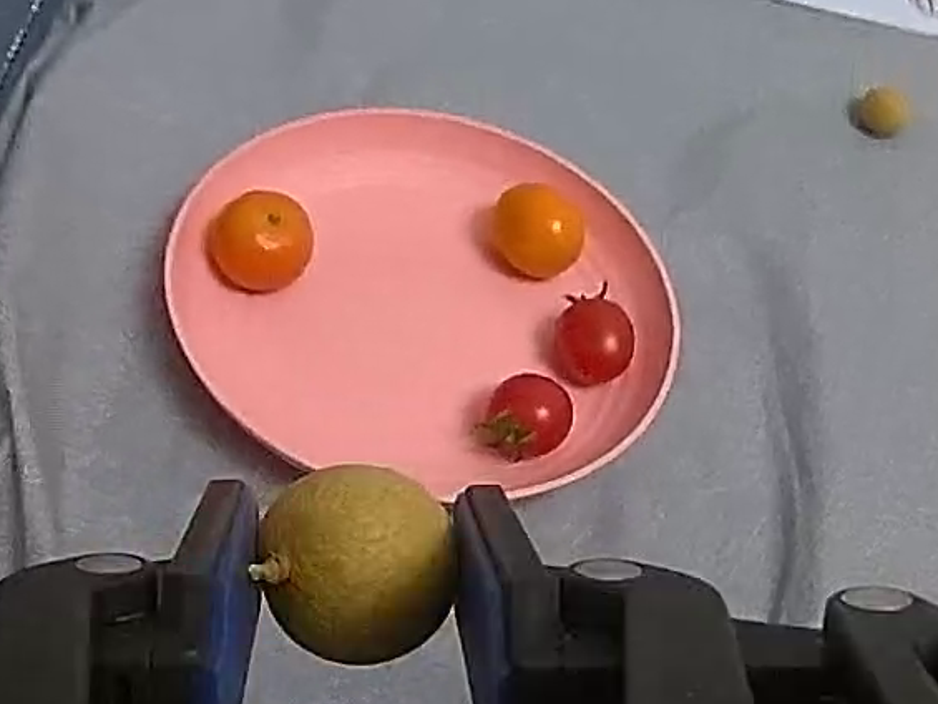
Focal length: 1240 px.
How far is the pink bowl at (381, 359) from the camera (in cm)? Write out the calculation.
Physical span: about 20.2 cm
Opposite edges: (168, 241), (675, 362)
Span in pixels = sqrt((675 - 168)^2 + (362 - 241)^2) = 521 px
Depth = focal length * physical span / span in pixels = 1240 * 20.2 / 521 = 48.1 cm
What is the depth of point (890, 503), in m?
0.45
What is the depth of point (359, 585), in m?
0.12
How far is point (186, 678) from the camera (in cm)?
9.8
